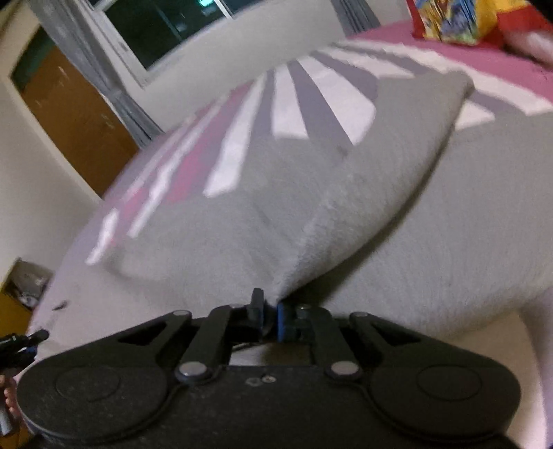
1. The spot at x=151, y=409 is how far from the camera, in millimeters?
39 mm or so.
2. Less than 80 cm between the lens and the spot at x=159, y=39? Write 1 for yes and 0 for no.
0
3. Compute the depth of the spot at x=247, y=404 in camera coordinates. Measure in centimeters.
Close to 4 cm.
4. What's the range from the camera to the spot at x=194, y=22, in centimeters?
It's about 132 cm away.
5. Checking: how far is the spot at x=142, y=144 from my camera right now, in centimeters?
Depth: 181 cm.
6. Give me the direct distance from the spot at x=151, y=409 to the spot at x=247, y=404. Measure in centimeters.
Just about 2 cm.
